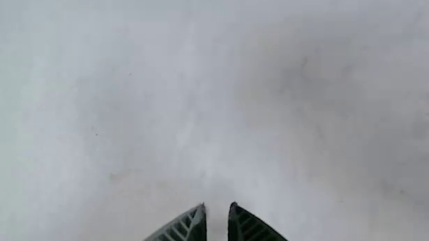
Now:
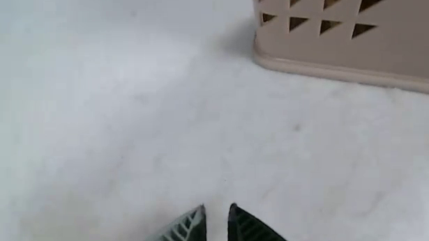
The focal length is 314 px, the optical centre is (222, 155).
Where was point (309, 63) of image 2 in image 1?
out of view
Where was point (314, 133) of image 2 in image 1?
out of view
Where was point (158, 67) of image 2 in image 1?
out of view
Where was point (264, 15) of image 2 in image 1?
out of view
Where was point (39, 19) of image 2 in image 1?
out of view
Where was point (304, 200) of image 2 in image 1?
out of view
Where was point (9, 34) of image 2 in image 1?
out of view
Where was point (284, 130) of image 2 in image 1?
out of view
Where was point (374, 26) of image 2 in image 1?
out of view
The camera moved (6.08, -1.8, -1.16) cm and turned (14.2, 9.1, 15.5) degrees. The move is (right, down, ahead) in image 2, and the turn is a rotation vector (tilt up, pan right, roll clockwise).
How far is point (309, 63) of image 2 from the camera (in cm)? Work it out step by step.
Match in image 1: out of view, so can't triangulate
Depth by eye ≈ 18.1 cm
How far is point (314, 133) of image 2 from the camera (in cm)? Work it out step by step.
Match in image 1: out of view, so can't triangulate
Depth by eye ≈ 17.1 cm
